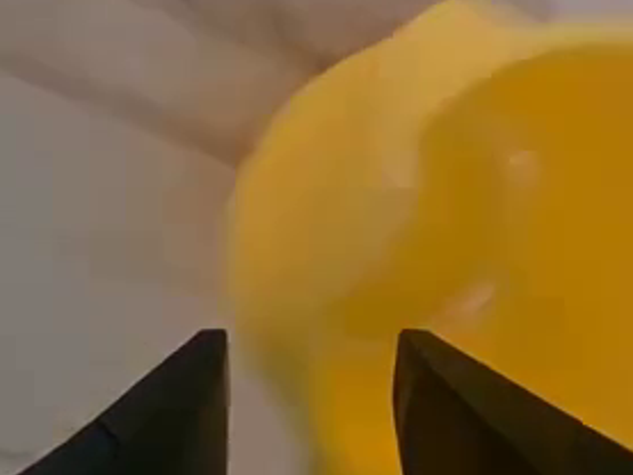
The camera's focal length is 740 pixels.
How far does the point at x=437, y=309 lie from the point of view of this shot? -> The depth is 0.142 meters.
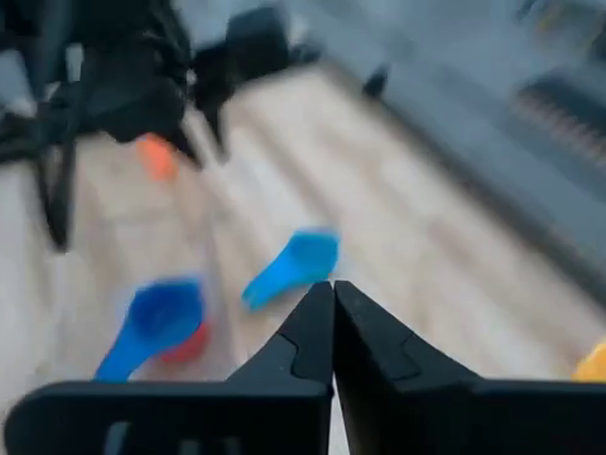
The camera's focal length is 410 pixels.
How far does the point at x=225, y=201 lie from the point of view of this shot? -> The depth is 0.611 meters.
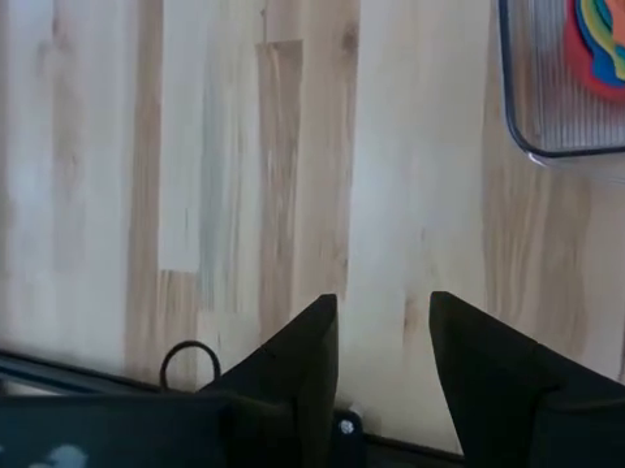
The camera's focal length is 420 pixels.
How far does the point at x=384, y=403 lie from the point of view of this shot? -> The depth is 0.302 meters.
